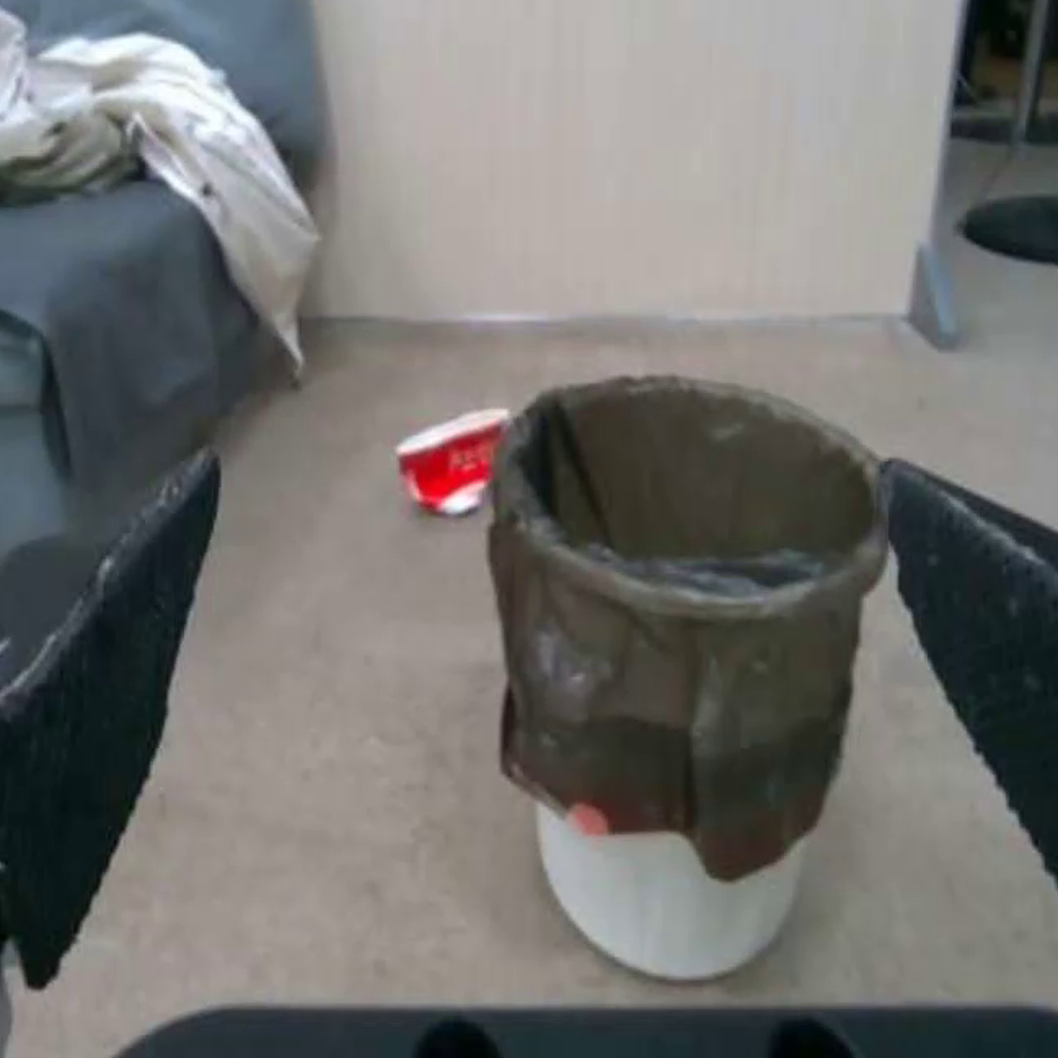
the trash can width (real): 20 centimeters.
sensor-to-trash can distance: 64 centimeters.
